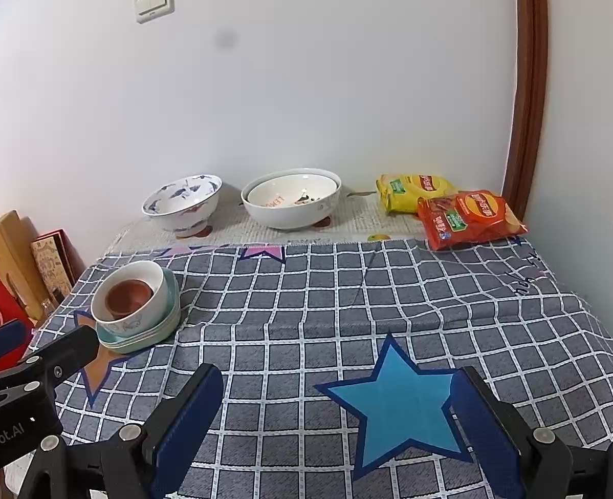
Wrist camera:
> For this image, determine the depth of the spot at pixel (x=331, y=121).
0.636 m or so.
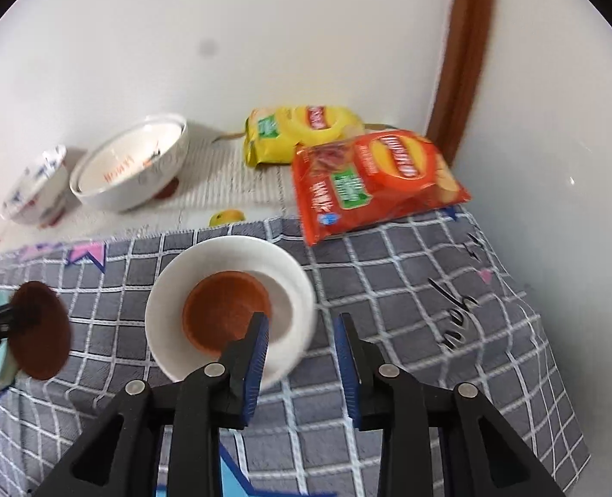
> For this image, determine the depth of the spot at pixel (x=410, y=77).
0.376 m or so.
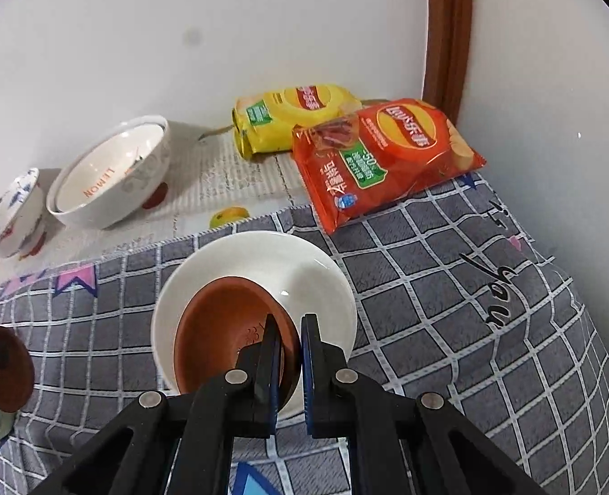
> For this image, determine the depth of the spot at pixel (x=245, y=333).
0.120 m or so.
